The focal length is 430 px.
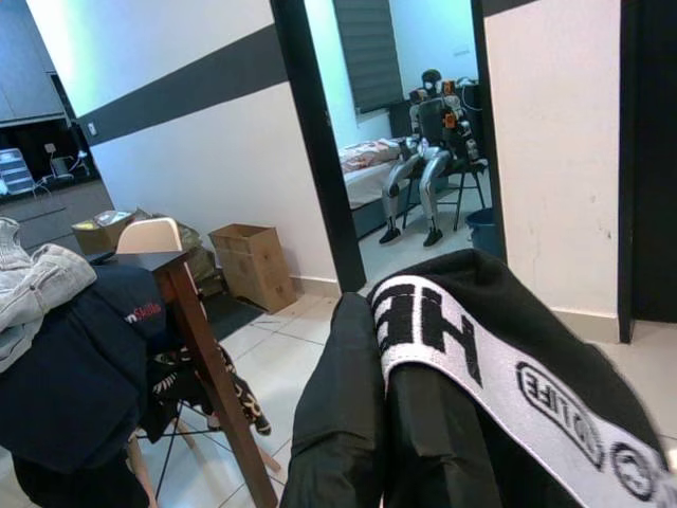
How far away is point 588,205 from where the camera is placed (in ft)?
4.046

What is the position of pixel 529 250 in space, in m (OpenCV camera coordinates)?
(0.605, -0.008, 1.391)

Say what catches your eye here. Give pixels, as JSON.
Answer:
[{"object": "doorway", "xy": [413, 127]}, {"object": "white lettered band", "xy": [497, 370]}]

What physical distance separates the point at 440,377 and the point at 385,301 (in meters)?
0.024

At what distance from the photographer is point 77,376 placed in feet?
2.022

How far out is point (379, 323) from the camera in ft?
0.289

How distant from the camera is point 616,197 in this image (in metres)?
1.183

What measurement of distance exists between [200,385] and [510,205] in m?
1.054

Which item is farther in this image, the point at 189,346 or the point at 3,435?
the point at 189,346

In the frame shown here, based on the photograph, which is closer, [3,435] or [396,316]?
[396,316]

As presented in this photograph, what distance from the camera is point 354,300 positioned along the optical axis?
105 millimetres

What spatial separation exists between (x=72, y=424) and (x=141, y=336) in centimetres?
15.8

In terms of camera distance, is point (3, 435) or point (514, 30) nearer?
point (3, 435)

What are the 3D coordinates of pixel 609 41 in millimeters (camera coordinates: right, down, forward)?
(664, -527, 1067)

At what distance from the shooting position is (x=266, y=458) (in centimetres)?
115.2

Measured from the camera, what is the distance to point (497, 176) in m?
1.367

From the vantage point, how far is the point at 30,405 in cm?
57.3

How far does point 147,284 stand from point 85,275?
105 millimetres
